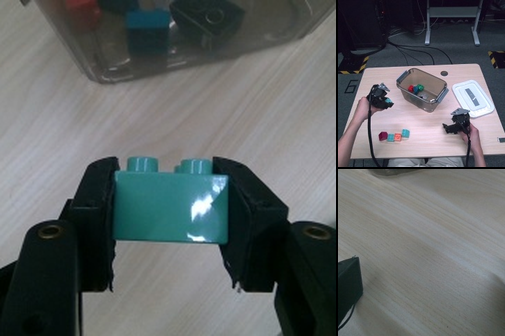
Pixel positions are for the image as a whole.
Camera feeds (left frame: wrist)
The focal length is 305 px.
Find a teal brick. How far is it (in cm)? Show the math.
Position in the image: (171, 215)
Edges: (169, 241), (172, 173)
Size in pixels = √((172 − 169)² + (241 − 173)²) = 68 px
Physical size ≈ 2.0 cm
Distance from the camera = focal length × physical size ÷ size in pixels = 305 × 2.0 ÷ 68 = 9.0 cm
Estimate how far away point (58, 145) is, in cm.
24.1
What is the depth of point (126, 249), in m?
0.22
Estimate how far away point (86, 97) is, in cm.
24.9
